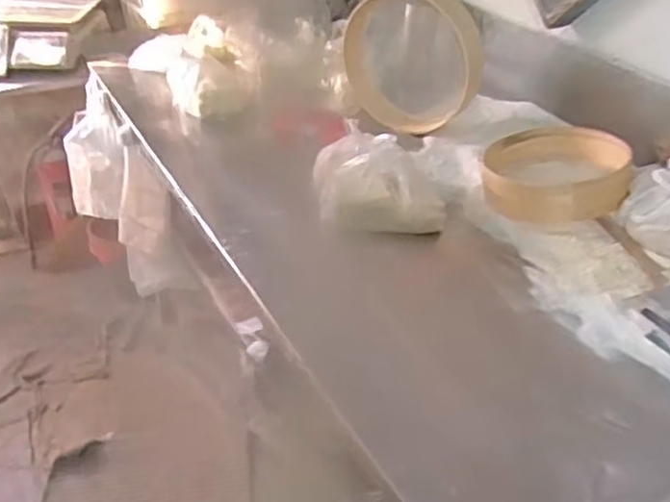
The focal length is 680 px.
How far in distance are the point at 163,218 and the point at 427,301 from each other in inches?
32.83

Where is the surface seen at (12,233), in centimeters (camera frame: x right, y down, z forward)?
(-113.8, -6.3, 249.2)

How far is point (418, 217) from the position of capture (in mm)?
1126

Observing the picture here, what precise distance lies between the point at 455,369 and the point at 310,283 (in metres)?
0.291

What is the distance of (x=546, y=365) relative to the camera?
862 mm

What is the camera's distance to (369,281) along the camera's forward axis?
105.3cm

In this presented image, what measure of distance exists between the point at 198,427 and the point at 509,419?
1254 mm

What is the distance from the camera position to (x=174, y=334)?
213.7 centimetres

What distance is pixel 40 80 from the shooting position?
1820 millimetres

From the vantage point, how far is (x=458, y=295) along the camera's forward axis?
3.310 feet

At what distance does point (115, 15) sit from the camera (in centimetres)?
222.3

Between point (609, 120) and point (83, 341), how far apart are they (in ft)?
5.362

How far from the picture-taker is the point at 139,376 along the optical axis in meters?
2.016

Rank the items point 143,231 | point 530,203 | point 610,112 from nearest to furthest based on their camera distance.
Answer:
point 530,203
point 610,112
point 143,231

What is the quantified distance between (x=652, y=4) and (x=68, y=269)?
6.404 ft

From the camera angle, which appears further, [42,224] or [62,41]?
[42,224]

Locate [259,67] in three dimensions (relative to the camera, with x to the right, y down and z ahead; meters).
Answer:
(-0.197, -0.482, 1.810)

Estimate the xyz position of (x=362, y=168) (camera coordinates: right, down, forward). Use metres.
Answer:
(0.046, -0.136, 1.127)

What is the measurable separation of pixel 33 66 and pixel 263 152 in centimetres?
70.9

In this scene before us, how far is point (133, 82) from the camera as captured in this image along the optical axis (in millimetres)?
1738

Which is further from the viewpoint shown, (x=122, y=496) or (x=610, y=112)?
(x=122, y=496)

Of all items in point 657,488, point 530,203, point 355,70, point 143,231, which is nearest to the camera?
point 657,488
